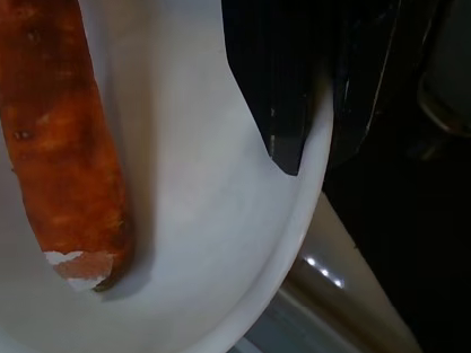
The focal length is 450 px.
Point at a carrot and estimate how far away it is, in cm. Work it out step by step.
Location: (51, 115)
Edges: (1, 125), (100, 99)
Apparent size = √((100 - 1)² + (125 - 99)²) = 102 px
True size ≈ 2.9 cm
Depth = focal length × true size / apparent size = 450 × 2.9 / 102 = 12.8 cm
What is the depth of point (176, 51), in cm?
14.3
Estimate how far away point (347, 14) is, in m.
0.06
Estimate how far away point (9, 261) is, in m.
0.15
